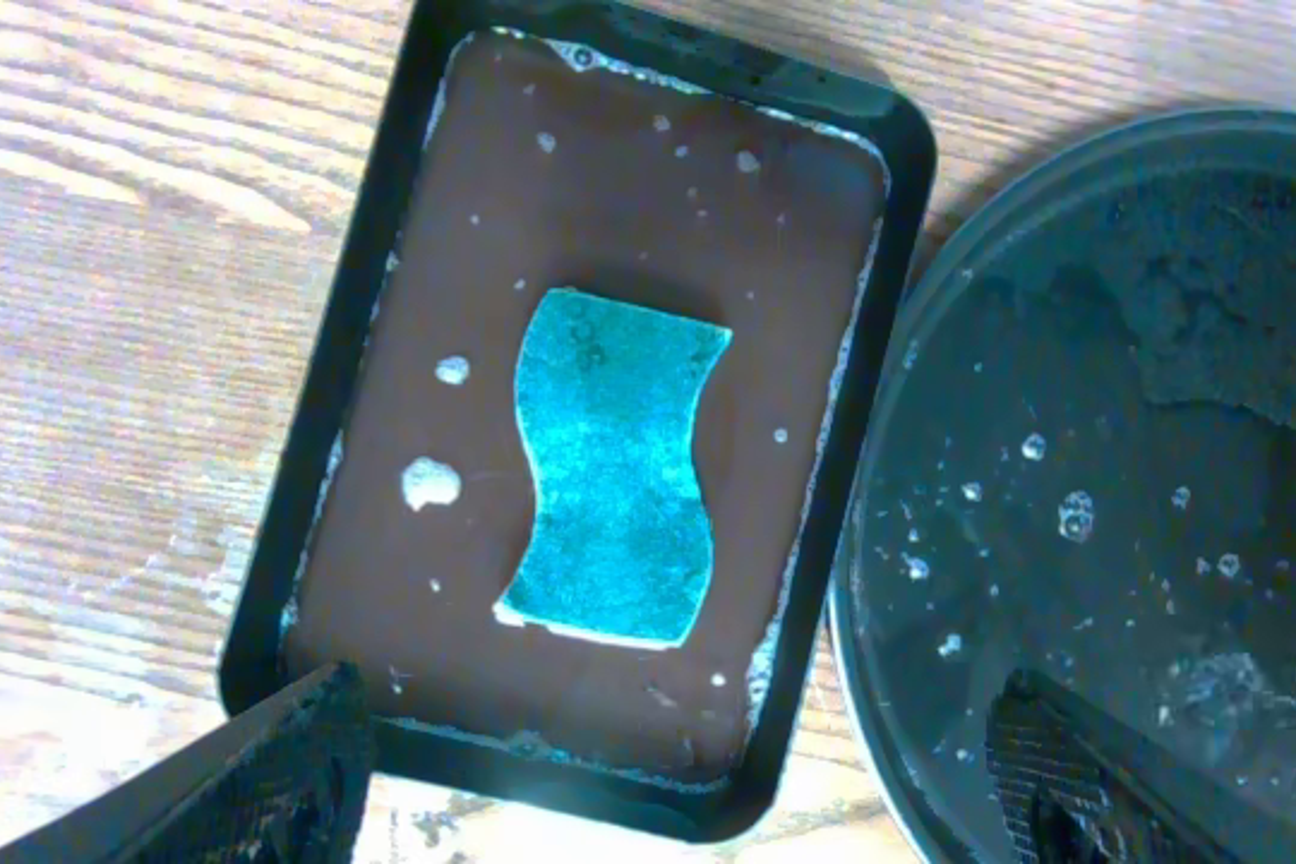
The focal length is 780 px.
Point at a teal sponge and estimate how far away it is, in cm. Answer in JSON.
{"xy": [610, 469], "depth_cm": 28.1}
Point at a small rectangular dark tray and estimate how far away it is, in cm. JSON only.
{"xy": [368, 433], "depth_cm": 28.1}
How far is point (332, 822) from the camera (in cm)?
8.7
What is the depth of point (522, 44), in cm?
28.8
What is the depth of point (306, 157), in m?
0.288
